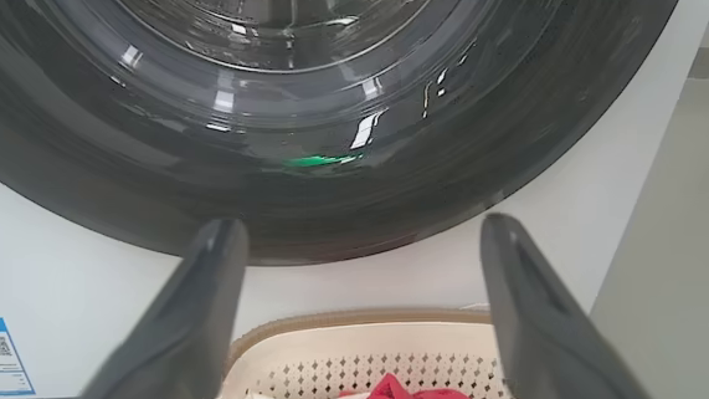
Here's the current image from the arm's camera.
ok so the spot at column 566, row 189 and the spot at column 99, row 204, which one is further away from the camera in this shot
The spot at column 566, row 189.
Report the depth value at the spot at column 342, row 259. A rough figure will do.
~17 inches.
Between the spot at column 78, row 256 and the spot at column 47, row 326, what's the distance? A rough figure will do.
~3 inches.
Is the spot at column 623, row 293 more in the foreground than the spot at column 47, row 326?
No.
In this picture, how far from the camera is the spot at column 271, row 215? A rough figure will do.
~16 inches.
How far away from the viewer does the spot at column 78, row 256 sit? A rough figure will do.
~18 inches.
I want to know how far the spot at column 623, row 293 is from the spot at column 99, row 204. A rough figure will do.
~24 inches.
